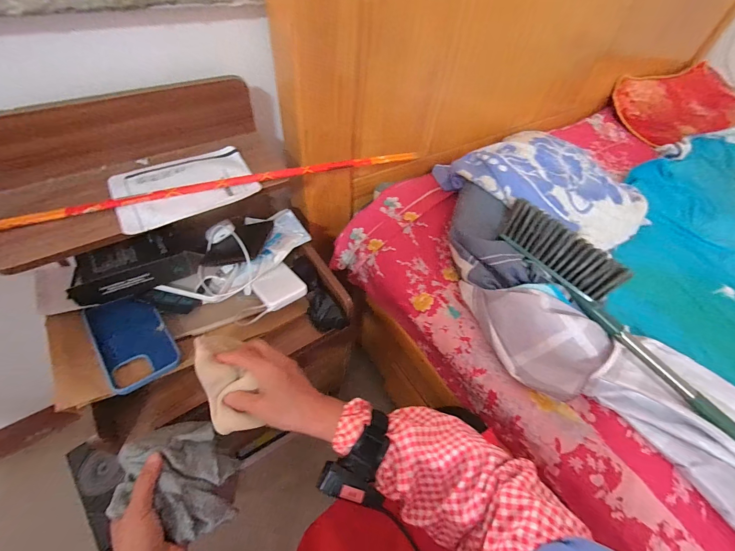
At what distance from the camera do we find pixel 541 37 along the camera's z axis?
2.304 feet

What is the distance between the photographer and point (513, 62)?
698 mm

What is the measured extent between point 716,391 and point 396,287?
503 mm

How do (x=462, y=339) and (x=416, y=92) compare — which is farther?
(x=416, y=92)

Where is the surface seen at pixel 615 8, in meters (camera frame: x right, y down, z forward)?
(0.599, -0.647, 0.763)

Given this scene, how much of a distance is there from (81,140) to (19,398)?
30.01 inches

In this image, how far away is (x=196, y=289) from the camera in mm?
520

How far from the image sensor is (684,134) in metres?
1.00

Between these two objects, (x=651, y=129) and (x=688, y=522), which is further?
(x=651, y=129)

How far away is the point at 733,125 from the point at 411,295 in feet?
4.59

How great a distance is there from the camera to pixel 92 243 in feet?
1.17

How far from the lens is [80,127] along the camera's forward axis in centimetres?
39.0

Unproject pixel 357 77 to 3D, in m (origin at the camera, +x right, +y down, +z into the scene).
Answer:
(-0.015, -0.312, 0.498)

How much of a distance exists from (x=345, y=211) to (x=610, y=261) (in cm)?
48.3

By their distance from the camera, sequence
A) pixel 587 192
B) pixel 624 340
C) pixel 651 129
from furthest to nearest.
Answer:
pixel 651 129 → pixel 587 192 → pixel 624 340

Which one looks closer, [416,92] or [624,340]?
[624,340]

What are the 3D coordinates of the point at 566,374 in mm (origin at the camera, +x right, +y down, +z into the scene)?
(275, 137, 437)

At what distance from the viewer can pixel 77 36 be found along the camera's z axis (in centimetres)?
42.3

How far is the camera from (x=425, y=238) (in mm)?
624

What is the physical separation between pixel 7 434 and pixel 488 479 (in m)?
1.04

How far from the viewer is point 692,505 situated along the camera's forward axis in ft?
1.29

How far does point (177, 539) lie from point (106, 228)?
0.35 m

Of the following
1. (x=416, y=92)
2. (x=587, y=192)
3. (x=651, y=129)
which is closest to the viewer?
(x=416, y=92)
